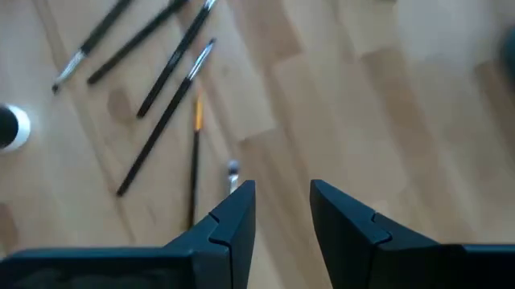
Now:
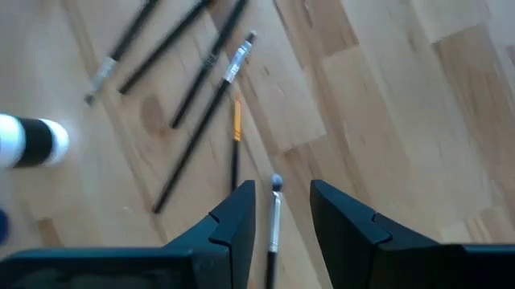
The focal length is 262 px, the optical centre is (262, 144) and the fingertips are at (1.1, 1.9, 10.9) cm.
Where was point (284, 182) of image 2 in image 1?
[239, 167]
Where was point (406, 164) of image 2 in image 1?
[341, 154]
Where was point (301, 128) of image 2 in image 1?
[255, 122]
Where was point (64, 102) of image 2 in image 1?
[31, 91]
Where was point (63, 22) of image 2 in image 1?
[35, 20]
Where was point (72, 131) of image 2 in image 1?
[36, 118]
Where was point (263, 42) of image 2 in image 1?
[223, 47]
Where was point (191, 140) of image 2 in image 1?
[155, 129]
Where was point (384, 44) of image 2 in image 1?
[324, 54]
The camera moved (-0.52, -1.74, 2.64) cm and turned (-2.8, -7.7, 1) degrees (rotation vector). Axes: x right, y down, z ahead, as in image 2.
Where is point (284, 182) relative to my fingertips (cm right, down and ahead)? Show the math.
Match in image 1: (239, 167)
Lens distortion: small
Corrected for the turn = (239, 167) rotated by (2.8, 7.7, -1) degrees = (275, 154)
Shift in y = 154 - 182 = -28 px
Pixels from centre = 154 - 144 = 10 px
Depth = (focal length · move down - pixels from centre · move ahead) / shift = (262 · (-1.74) - 10 · 2.64) / (-28) = (-455.88 - 26.4) / (-28) = -482.28 / (-28) = 17.2 cm
Right of the camera = (x - centre x) · depth / focal length = (284 - 262) · 17.2 / 262 = 1.4 cm
Down from the camera = (y - centre y) · depth / focal length = (182 - 144) · 17.2 / 262 = 2.5 cm
From the fingertips = (right, down, depth) - fingertips = (1.4, 2.5, 17.2) - (1.1, 1.9, 10.9) = (0.3, 0.6, 6.3) cm
Between the fingers? no
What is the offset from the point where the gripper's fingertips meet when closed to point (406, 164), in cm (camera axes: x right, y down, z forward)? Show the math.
Match in image 1: (341, 154)
Lens distortion: small
Corrected for the turn = (341, 154) rotated by (2.8, 7.7, -1) degrees = (381, 140)
Shift in x = 381 - 406 = -25 px
Pixels from centre = 381 - 262 = 119 px
Depth = (focal length · move right - pixels from centre · move ahead) / shift = (262 · (-0.52) - 119 · 2.64) / (-25) = (-136.24 - 314.16) / (-25) = -450.4 / (-25) = 18.0 cm
Right of the camera = (x - centre x) · depth / focal length = (406 - 262) · 18.0 / 262 = 9.9 cm
Down from the camera = (y - centre y) · depth / focal length = (164 - 144) · 18.0 / 262 = 1.4 cm
From the fingertips = (right, down, depth) - fingertips = (9.9, 1.4, 18.0) - (1.1, 1.9, 10.9) = (8.8, -0.5, 7.1) cm
Between the fingers? no
